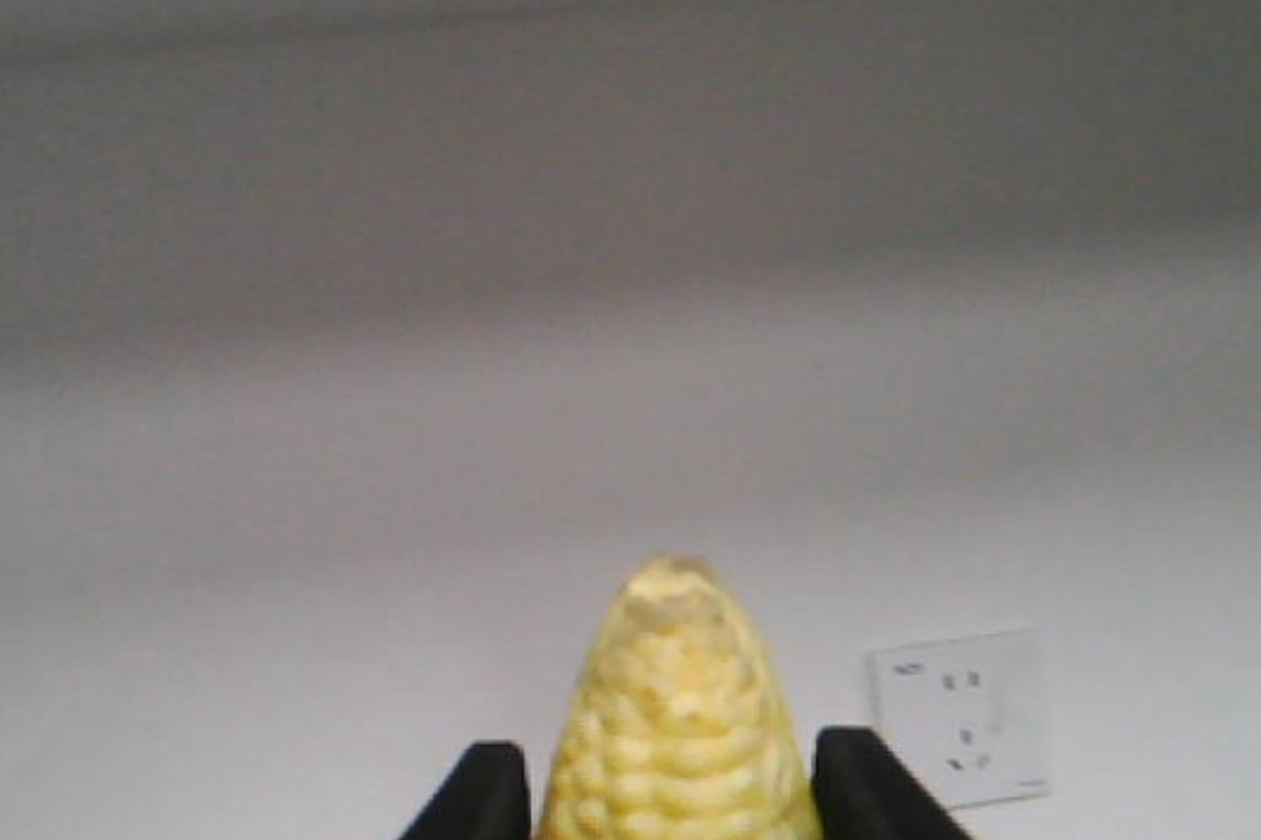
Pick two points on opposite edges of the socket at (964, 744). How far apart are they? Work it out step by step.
Actual size ≈ 9.0 cm
Endpoints: (950, 638), (973, 807)
Size in pixels = √((973 - 950)² + (807 - 638)²) = 171 px
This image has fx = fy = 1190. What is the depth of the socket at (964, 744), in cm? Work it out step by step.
Distance = focal length · actual size / size in pixels = 1190 · 9.0 / 171 = 62.6 cm
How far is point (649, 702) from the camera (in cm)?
10.5
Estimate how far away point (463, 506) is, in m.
0.603
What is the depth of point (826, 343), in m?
0.614
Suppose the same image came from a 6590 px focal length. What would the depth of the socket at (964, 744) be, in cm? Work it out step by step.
Distance = focal length · actual size / size in pixels = 6590 · 9.0 / 171 = 346.8 cm
